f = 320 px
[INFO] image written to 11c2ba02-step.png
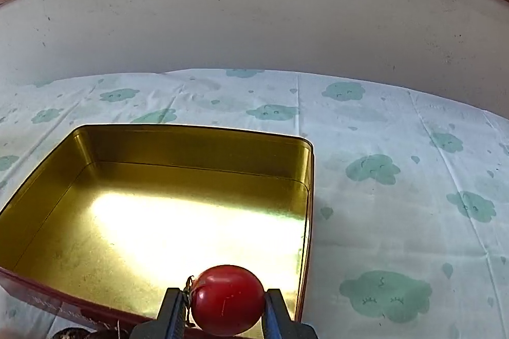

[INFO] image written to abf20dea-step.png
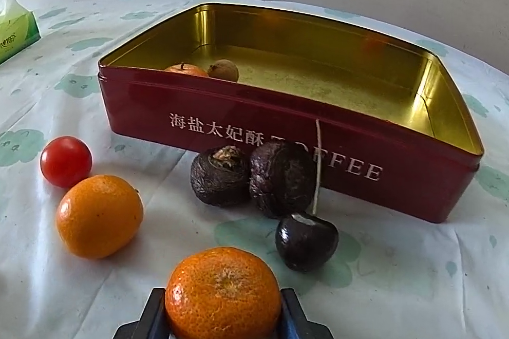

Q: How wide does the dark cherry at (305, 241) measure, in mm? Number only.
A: 27
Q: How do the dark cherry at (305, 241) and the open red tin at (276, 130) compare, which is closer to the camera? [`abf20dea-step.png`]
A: dark cherry
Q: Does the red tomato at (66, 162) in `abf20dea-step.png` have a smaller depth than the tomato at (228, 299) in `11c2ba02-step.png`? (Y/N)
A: N
